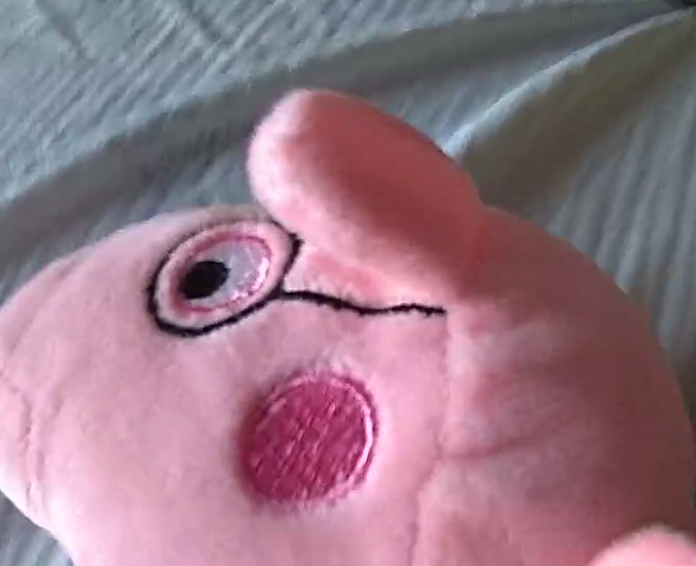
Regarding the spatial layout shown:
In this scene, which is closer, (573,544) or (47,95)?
(573,544)

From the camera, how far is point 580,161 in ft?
0.705

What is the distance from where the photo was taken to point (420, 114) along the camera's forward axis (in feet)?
0.792

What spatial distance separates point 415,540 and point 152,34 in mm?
286

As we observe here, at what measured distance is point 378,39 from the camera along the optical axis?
262mm

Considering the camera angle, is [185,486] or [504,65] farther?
[504,65]

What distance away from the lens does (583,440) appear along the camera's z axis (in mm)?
73

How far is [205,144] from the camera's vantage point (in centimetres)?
23.8

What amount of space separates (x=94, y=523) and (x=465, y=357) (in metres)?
0.057

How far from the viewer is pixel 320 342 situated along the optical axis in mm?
83

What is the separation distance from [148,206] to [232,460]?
16.7 centimetres

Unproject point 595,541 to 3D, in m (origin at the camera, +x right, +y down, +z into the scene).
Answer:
(0.030, 0.030, 0.067)

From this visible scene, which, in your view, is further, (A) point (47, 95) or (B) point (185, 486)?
(A) point (47, 95)

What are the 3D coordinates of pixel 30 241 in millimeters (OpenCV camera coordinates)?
(-120, -21, 220)

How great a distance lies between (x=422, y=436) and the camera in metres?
0.074

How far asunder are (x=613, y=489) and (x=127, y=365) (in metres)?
0.069

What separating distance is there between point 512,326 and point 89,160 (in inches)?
8.37

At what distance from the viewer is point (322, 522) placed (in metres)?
0.073

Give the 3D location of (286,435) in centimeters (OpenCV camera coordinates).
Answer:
(-0.8, 1.9, 7.9)

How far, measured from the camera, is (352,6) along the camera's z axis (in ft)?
0.899
